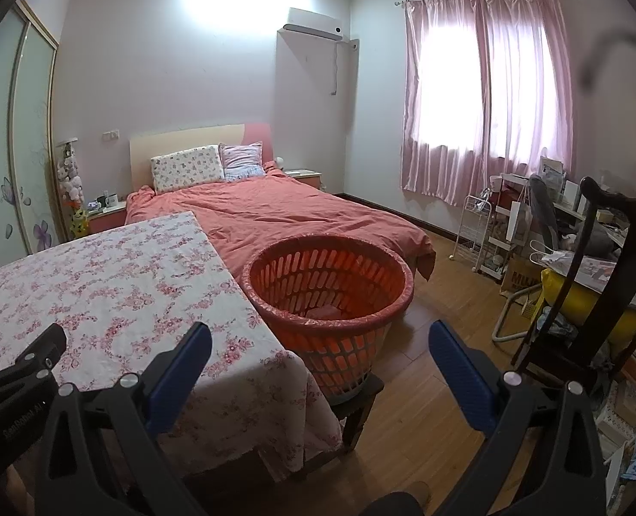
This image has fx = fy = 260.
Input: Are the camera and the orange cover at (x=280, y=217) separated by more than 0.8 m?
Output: Yes.
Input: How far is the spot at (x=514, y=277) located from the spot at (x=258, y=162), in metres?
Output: distance from the spot at (x=514, y=277) to the spot at (x=258, y=162) is roughly 2.47 m
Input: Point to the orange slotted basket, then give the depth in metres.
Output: (x=329, y=282), 0.58 m
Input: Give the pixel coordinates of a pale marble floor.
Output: The camera can't see the pale marble floor from here.
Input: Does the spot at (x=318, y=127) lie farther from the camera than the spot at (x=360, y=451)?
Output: Yes.
